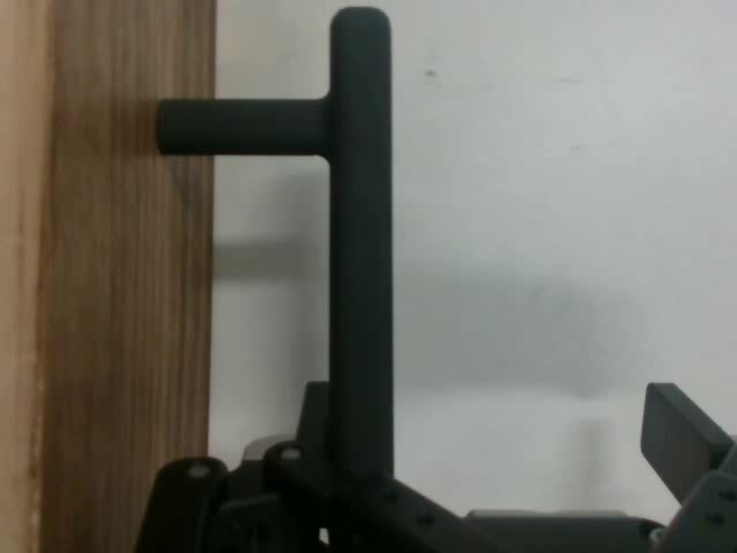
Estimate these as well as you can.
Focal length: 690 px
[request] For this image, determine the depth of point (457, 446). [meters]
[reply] Close to 0.230 m.
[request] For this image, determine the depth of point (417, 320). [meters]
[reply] Close to 0.235 m.
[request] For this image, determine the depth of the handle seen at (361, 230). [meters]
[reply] Close to 0.135 m.
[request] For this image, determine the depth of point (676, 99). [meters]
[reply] Close to 0.237 m.
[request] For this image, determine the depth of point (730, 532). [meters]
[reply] Close to 0.101 m.
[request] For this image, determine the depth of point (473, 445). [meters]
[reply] Close to 0.230 m.
